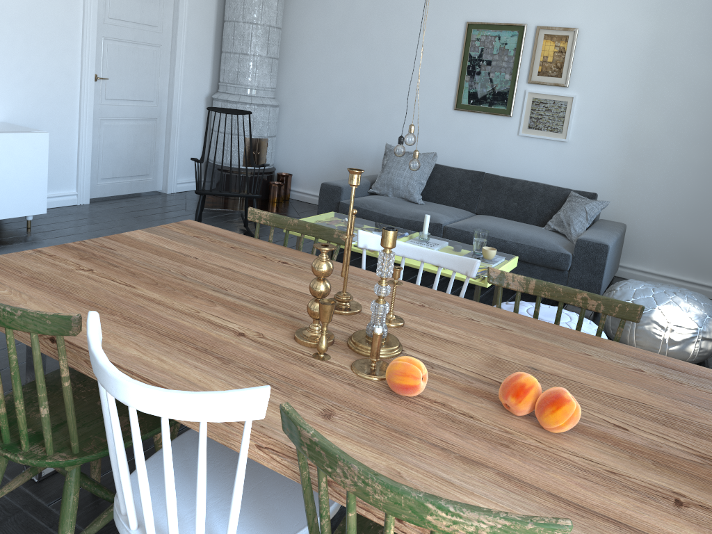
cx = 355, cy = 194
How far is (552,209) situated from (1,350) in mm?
3975

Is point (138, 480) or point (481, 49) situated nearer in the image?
point (138, 480)

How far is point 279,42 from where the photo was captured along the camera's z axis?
256 inches

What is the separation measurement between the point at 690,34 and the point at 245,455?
4.98 meters

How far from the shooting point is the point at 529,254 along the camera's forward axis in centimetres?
440

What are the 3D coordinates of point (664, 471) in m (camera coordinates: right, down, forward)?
(0.58, 0.52, 1.14)

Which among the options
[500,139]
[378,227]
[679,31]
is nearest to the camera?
[679,31]

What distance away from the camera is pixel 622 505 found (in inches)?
40.4

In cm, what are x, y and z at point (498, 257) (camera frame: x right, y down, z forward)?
(280, 125, 1201)

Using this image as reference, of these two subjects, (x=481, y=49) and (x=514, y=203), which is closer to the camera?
(x=514, y=203)

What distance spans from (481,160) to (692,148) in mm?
1738

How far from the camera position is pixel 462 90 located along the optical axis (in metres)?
5.76

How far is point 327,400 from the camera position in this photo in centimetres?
124

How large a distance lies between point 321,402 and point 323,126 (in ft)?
18.0

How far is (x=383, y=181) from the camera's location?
5.47m

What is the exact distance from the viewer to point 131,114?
5858 mm

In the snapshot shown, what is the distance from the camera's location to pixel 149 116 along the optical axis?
6.04 m

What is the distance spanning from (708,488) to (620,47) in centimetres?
459

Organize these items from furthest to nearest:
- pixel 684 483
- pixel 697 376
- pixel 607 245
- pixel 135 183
pixel 135 183 > pixel 607 245 > pixel 697 376 > pixel 684 483

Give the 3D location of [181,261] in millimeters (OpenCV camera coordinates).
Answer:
(-574, 221, 2017)

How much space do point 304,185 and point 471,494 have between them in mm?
5857

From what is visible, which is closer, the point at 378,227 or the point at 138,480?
the point at 138,480

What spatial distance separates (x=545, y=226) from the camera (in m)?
4.96
